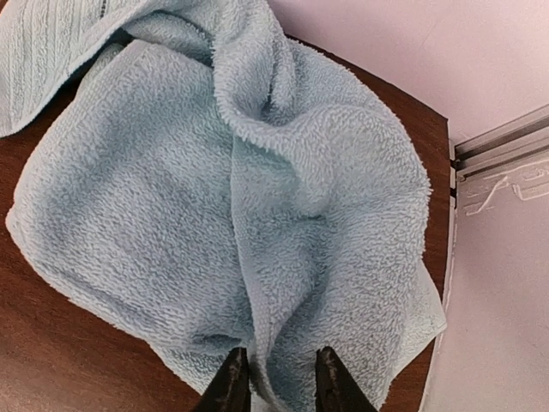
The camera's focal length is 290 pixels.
1. Next: the surface at (196, 168) or the surface at (148, 71), which is closer to the camera?
The surface at (148, 71).
2. What's the range from the camera to the surface at (256, 364)? Round it.
8 cm.
3. Check whether the surface at (68, 122) lies at a greater depth than the surface at (358, 93). True or false?
False.
4. Would you say the surface at (107, 177) lies more than 15 cm from where the camera is? True or false?
False.
